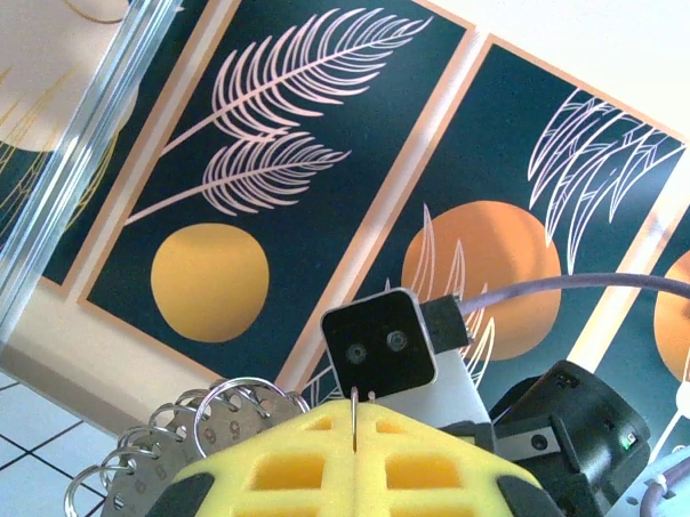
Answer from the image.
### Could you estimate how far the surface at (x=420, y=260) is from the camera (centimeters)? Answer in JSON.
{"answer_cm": 65.0}

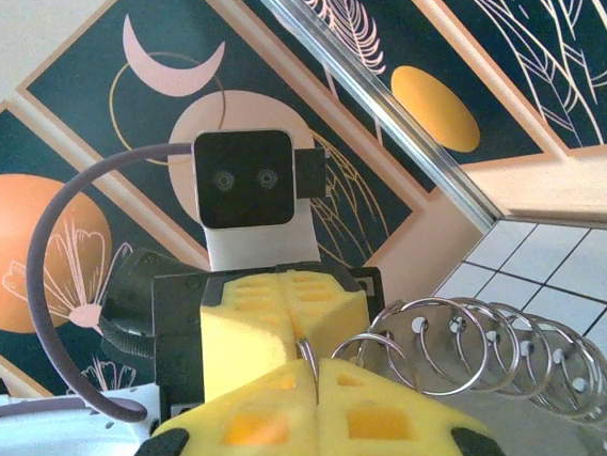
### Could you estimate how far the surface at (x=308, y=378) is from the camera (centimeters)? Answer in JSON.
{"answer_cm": 8.0}

